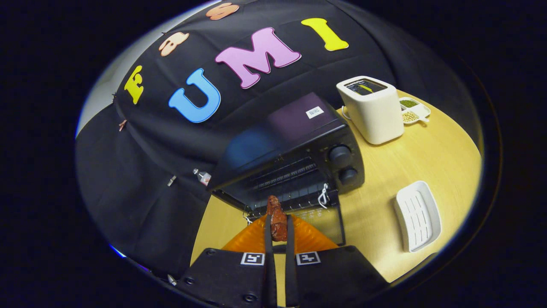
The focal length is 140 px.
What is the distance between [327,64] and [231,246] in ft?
2.57

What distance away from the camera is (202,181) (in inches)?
22.87

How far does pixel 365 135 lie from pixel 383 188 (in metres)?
0.19

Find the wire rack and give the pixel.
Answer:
[292, 202]

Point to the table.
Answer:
(427, 158)

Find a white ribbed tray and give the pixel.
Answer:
[418, 216]

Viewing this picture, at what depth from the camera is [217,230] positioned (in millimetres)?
446

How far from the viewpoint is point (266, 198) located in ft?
1.31

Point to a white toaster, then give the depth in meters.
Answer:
(374, 109), 0.236 meters

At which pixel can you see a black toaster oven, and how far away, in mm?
[299, 145], 194 mm

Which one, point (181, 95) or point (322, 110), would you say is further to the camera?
point (181, 95)

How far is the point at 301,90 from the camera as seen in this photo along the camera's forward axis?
0.60 metres

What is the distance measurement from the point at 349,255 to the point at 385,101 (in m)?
0.32

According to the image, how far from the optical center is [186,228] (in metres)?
0.65

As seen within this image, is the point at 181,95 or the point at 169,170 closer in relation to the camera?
the point at 181,95

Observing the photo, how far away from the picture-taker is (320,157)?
203 millimetres

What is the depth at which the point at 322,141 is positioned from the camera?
184 millimetres

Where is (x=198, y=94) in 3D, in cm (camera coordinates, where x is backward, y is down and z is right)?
(-58.7, -40.2, -42.8)

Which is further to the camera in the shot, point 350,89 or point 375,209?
point 350,89

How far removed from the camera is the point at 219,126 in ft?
2.38

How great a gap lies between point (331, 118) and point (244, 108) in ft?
1.94

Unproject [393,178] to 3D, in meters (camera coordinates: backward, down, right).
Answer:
(-0.230, 0.047, 0.259)
